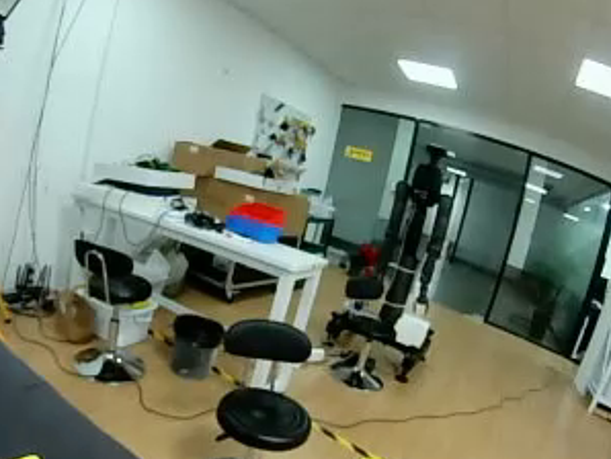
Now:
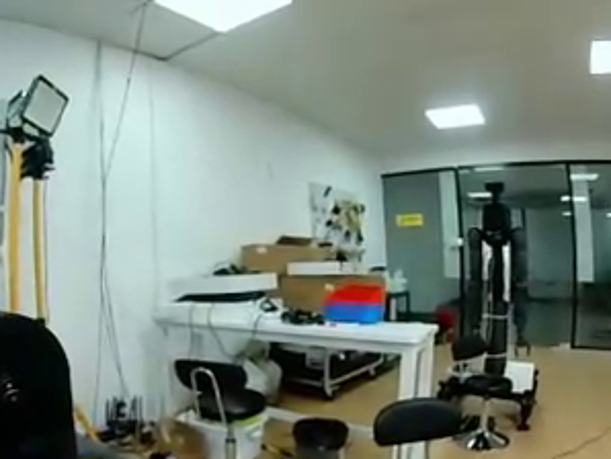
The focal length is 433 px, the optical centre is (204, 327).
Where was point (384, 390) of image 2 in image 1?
hidden
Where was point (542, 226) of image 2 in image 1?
[491, 201]
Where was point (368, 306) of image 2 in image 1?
[267, 226]
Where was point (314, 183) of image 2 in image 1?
[268, 96]
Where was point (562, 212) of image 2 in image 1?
[514, 195]
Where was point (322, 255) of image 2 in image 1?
[254, 166]
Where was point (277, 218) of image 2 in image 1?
[223, 121]
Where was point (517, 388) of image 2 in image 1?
[403, 340]
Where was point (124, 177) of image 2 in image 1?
[74, 59]
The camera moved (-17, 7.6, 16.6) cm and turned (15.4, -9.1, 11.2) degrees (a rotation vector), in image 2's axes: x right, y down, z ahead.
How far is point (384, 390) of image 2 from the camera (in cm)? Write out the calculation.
Match in image 1: hidden, so can't triangulate
Depth: about 303.8 cm
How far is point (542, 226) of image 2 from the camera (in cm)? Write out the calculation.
Match in image 1: (491, 201)
Lens distortion: too large to triangulate
Depth: about 362.7 cm
